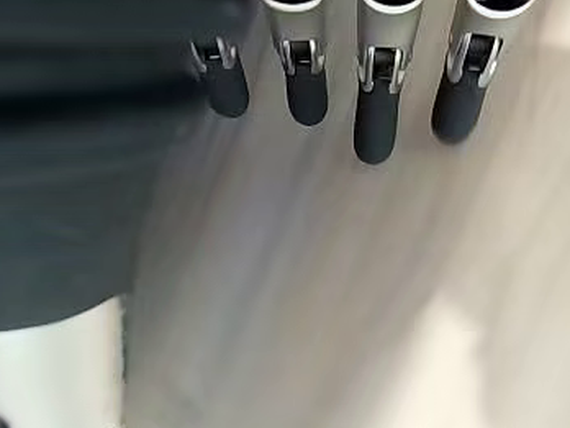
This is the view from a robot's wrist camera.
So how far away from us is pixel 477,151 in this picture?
157 mm
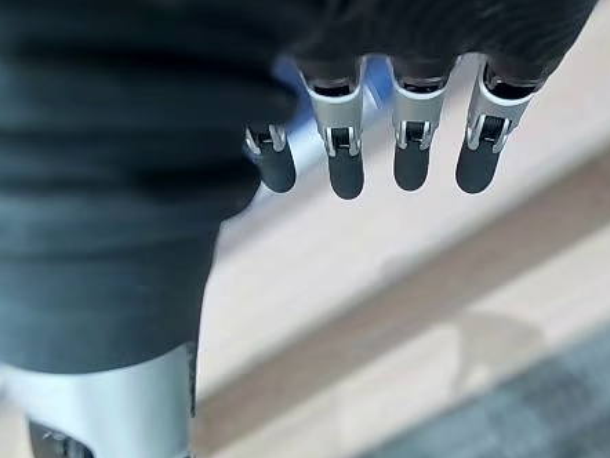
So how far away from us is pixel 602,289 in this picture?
550 mm
